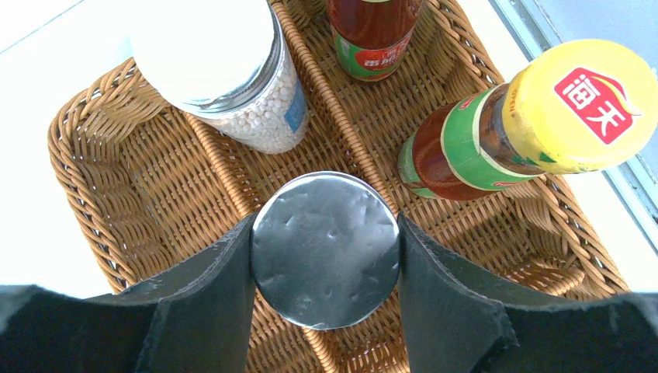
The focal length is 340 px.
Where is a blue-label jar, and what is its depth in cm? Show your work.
Pixel: (326, 256)
Opposite edges: (325, 171), (325, 329)
Size in the image = 329 - 171 = 158 px
True size ~ 5.9 cm
Distance = focal length * true size / size in the image = 340 * 5.9 / 158 = 12.7 cm
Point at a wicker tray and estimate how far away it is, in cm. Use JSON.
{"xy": [109, 179], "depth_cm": 25.8}
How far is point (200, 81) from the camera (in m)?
0.13
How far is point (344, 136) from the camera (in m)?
0.22
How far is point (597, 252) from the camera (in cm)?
20.7
